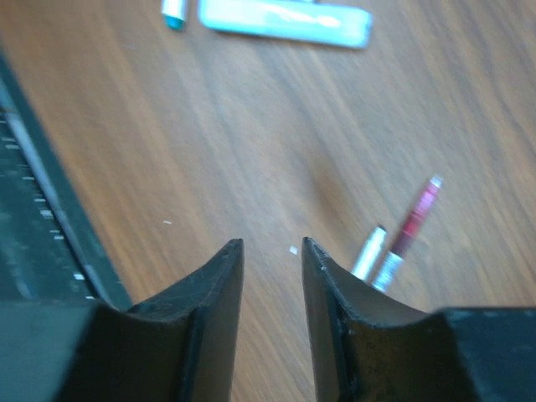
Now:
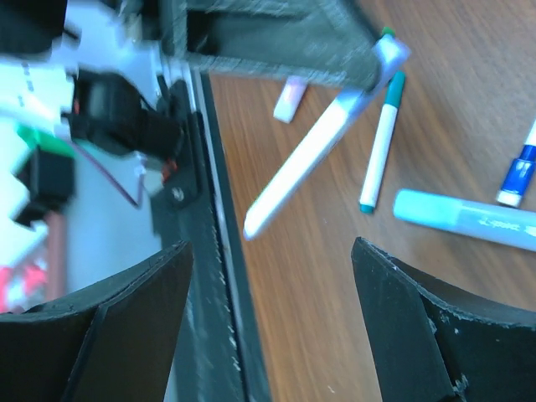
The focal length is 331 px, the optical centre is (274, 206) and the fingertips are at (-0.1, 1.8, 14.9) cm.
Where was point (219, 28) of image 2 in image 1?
out of view
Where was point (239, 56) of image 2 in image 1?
out of view
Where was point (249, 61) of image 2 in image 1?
out of view
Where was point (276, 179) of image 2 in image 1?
out of view
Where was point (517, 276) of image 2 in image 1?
[313, 71]
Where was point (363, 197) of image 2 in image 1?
[167, 8]
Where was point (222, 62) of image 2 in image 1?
out of view
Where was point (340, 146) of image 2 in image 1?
out of view
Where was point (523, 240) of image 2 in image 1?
[317, 33]
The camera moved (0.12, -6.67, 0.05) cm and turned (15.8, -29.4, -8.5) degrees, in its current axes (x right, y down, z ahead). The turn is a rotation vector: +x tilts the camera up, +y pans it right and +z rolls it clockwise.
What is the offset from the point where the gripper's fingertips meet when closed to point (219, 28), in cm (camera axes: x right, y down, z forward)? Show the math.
In image 1: out of view, so can't triangulate
Estimated depth ≈ 13.6 cm
Right of the camera = (x - centre x) × depth / focal length = (219 - 274) × 13.6 / 331 = -2.3 cm
Down from the camera = (y - centre y) × depth / focal length = (28 - 206) × 13.6 / 331 = -7.3 cm
Offset = (right, down, depth) - fingertips = (-2.3, -7.3, 13.6) - (-0.1, 1.8, 14.9) = (-2.2, -9.1, -1.3) cm
Between the fingers? no
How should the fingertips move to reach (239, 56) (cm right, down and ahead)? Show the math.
In image 1: out of view, so can't triangulate
Estimated depth ≈ 13.5 cm
Right of the camera = (x - centre x) × depth / focal length = (239 - 274) × 13.5 / 331 = -1.4 cm
Down from the camera = (y - centre y) × depth / focal length = (56 - 206) × 13.5 / 331 = -6.1 cm
Offset = (right, down, depth) - fingertips = (-1.4, -6.1, 13.5) - (-0.1, 1.8, 14.9) = (-1.3, -7.9, -1.4) cm
Between the fingers? no
